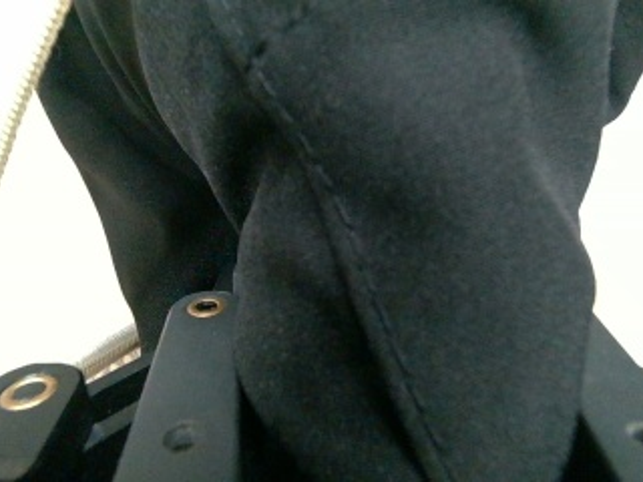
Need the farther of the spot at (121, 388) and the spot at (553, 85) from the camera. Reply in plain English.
That's the spot at (121, 388).
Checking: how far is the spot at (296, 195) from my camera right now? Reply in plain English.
Close to 57 millimetres.
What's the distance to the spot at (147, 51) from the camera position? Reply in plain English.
It's about 68 millimetres away.
